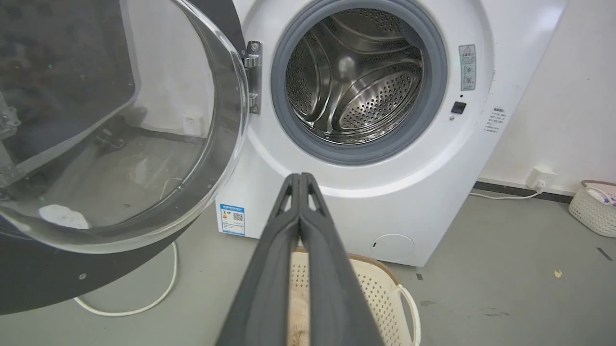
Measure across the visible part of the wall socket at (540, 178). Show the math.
Real size ~ 10.4 cm
Opposite edges: (530, 172), (550, 185)
Size in the image = sqrt((550 - 530)**2 + (185 - 172)**2) = 24 px
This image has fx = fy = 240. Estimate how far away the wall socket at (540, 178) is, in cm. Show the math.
Distance = focal length * real size / size in the image = 240 * 10.4 / 24 = 104.0 cm
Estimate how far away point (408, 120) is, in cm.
49.6
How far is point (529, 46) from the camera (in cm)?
36.9
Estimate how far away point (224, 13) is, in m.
0.338
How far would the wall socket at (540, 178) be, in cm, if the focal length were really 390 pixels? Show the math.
Distance = focal length * real size / size in the image = 390 * 10.4 / 24 = 169.0 cm
